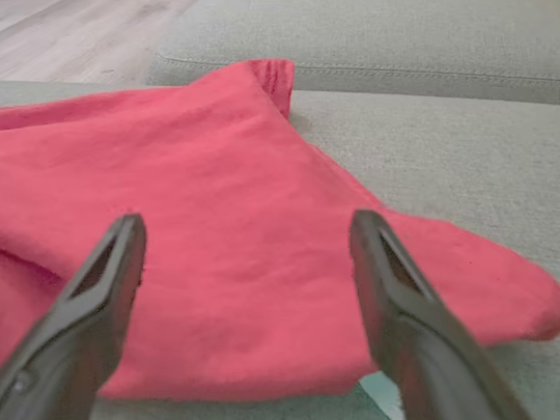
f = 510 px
Q: Depth reading at the spot at [217, 288]? In cm, please. Answer in JSON.
A: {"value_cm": 18}
Q: At what distance from the camera does the spot at [215, 3] appear? In cm, please. Answer in JSON.
A: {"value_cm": 66}
Q: From where this photo was taken, how far away is the spot at [475, 287]? In cm, please. Answer in JSON.
A: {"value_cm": 17}
Q: Work out how far the spot at [0, 242] is from the camera's viewpoint. In cm, please. Answer in JSON.
A: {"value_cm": 17}
Q: Determine whether the spot at [430, 20] or the spot at [168, 102] is closer to the camera. Answer in JSON.
A: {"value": "spot at [168, 102]"}
Q: Where along the depth axis is the spot at [2, 37], counting from the camera? In cm, please. Answer in JSON.
A: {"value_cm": 167}
Q: Kindly provide the distance between the spot at [215, 3] and the spot at [0, 242]. In cm, please. Answer in JSON.
A: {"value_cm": 57}
Q: How far do you reckon the spot at [430, 20] is from the spot at [217, 288]? In cm, please. Answer in JSON.
A: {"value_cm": 51}
